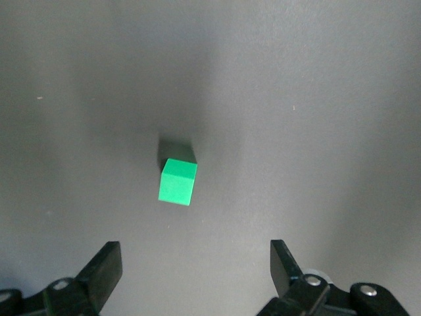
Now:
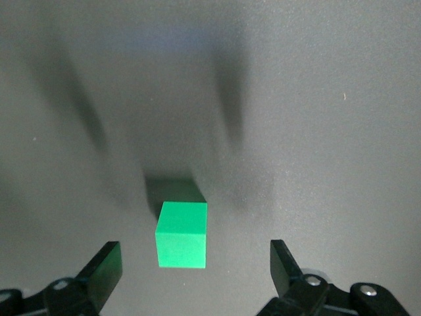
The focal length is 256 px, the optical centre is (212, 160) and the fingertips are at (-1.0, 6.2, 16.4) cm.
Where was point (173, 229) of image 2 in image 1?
[173, 173]
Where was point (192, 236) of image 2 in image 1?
[185, 179]
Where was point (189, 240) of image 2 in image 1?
[182, 182]
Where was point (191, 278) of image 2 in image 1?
[175, 221]
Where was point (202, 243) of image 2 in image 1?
[190, 185]
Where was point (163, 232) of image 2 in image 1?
[167, 173]
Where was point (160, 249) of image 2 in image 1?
[162, 185]
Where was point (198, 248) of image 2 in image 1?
[187, 189]
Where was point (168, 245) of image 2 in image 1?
[169, 183]
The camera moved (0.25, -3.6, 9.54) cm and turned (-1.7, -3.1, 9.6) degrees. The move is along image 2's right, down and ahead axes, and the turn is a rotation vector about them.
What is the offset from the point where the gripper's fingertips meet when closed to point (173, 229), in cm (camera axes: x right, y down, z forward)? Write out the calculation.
Match in image 1: (173, 173)
Lens distortion: small
Without the rotation = (173, 173) rotated by (1.7, 3.1, -9.6) degrees = (189, 170)
Disparity in y = 170 - 229 = -59 px
Pixels from centre = 170 - 160 = 10 px
Depth = (focal length * move down - pixels from centre * move ahead) / disparity = (256 * (-3.6) - 10 * 9.54) / (-59) = (-921.6 - 95.4) / (-59) = -1017 / (-59) = 17.2 cm
Right of the camera = (x - centre x) * depth / focal length = (173 - 212) * 17.2 / 256 = -2.6 cm
Down from the camera = (y - centre y) * depth / focal length = (229 - 160) * 17.2 / 256 = 4.6 cm
From the fingertips = (right, down, depth) - fingertips = (-2.6, 4.6, 17.2) - (-1.0, 6.2, 16.4) = (-1.6, -1.6, 0.8) cm
If I closed now, would that point be between the fingertips? maybe
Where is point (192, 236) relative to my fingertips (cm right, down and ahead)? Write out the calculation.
Match in image 1: (185, 179)
Lens distortion: small
Without the rotation = (185, 179) rotated by (1.7, 3.1, -9.6) degrees = (202, 174)
Disparity in y = 174 - 236 = -62 px
Pixels from centre = 174 - 160 = 14 px
Depth = (focal length * move down - pixels from centre * move ahead) / disparity = (256 * (-3.6) - 14 * 9.54) / (-62) = (-921.6 - 133.56) / (-62) = -1055.16 / (-62) = 17.0 cm
Right of the camera = (x - centre x) * depth / focal length = (192 - 212) * 17.0 / 256 = -1.3 cm
Down from the camera = (y - centre y) * depth / focal length = (236 - 160) * 17.0 / 256 = 5.0 cm
From the fingertips = (right, down, depth) - fingertips = (-1.3, 5.0, 17.0) - (-1.0, 6.2, 16.4) = (-0.3, -1.2, 0.6) cm
If I closed now, would that point be between the fingertips? maybe
